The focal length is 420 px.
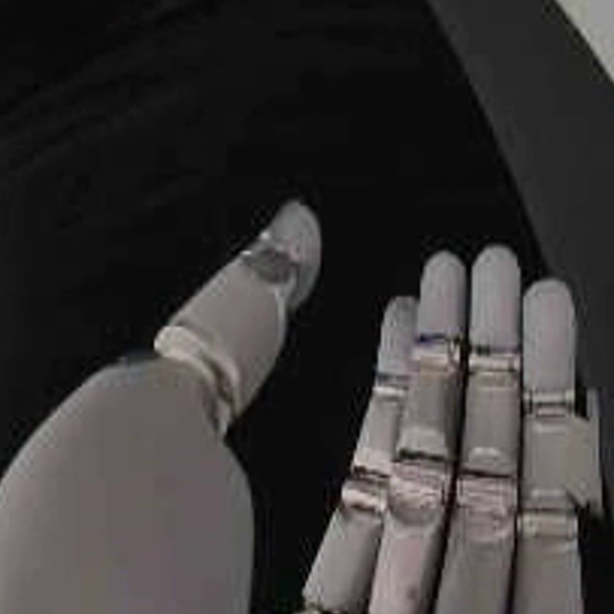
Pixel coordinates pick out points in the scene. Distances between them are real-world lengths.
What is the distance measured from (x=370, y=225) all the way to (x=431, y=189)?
125 millimetres

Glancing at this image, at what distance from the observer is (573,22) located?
0.258 m

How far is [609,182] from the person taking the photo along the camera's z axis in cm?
26.3

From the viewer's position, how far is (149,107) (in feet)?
3.169

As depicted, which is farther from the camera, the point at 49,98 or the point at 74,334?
the point at 49,98

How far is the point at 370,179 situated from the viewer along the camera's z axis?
772 mm

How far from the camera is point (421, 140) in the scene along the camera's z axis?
791 mm

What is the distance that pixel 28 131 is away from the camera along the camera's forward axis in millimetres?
1060

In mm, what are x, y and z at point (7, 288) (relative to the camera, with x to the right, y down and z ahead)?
(-717, -59, 841)

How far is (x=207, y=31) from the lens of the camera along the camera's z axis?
1.041 m

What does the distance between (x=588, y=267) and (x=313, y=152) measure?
23.38 inches

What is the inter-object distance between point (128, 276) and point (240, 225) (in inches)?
9.43

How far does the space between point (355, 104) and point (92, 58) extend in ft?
2.795

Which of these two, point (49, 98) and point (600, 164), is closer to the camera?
point (600, 164)

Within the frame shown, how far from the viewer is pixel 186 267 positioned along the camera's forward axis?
0.763 metres

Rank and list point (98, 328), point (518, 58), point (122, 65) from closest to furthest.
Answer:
point (518, 58) < point (98, 328) < point (122, 65)

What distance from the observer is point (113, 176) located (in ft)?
2.945

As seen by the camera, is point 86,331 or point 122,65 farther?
point 122,65

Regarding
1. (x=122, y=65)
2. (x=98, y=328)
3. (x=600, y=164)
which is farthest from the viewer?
(x=122, y=65)

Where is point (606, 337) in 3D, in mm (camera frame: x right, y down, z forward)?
(249, 11, 294)

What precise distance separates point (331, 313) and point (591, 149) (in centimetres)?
45.7

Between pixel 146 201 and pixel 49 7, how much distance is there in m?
0.682

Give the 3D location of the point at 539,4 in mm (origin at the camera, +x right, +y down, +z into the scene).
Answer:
(200, -215, 300)
